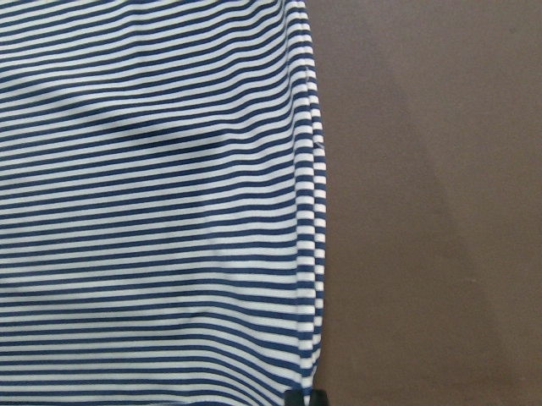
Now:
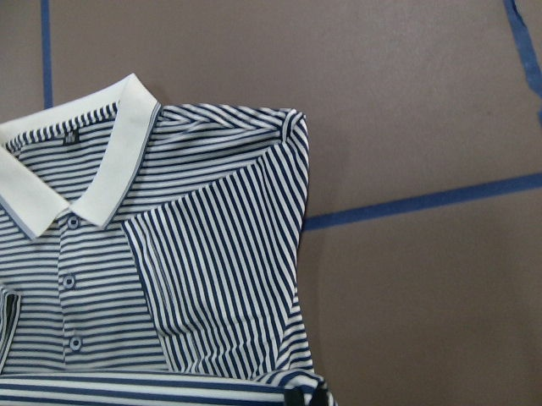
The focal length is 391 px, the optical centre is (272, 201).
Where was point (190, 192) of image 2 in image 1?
out of view
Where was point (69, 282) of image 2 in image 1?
out of view
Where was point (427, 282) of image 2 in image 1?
out of view
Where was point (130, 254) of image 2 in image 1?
out of view
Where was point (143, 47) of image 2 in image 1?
out of view
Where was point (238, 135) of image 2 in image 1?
out of view
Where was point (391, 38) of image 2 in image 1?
out of view
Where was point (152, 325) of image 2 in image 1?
out of view
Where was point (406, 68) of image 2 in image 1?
out of view
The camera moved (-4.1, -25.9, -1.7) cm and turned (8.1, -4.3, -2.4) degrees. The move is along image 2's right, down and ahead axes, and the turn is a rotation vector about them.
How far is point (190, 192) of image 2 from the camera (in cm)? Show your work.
Match in image 1: out of view, so can't triangulate
Estimated depth ≈ 31.3 cm
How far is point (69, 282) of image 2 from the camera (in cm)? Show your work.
Match in image 1: out of view, so can't triangulate
Estimated depth ≈ 31.7 cm
